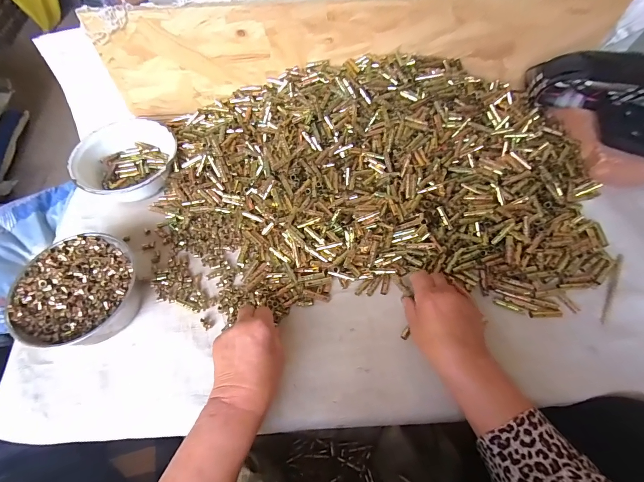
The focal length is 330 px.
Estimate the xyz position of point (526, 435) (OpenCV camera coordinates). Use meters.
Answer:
(0.188, 0.181, 0.320)

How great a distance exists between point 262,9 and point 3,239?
27.66 inches

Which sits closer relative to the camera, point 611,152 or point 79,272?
point 79,272

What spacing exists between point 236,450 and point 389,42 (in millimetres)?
654

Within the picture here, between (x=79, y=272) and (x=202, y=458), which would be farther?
(x=79, y=272)

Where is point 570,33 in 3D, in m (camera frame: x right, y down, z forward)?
(0.432, -0.364, 0.601)

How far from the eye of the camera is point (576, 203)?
0.55 metres

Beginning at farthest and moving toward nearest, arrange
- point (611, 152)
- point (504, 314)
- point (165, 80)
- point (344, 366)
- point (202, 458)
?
1. point (165, 80)
2. point (611, 152)
3. point (504, 314)
4. point (344, 366)
5. point (202, 458)

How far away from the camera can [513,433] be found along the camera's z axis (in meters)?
0.32

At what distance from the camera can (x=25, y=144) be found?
1.49 metres

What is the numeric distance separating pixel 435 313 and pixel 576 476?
172 millimetres

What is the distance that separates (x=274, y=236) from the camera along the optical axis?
20.68 inches

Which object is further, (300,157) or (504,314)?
(300,157)

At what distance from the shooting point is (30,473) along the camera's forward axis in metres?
0.38

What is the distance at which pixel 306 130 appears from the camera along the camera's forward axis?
1.883ft

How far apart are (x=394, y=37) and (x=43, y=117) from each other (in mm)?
1817

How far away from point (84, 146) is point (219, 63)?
284 millimetres

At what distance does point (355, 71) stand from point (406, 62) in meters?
0.09

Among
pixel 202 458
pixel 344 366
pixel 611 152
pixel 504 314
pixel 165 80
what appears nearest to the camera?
pixel 202 458

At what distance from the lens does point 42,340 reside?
1.258 feet

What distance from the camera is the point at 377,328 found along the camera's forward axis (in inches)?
17.73

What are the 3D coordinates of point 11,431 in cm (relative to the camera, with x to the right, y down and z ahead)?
(-37.4, 22.9, 36.9)

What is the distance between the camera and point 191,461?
0.958 feet
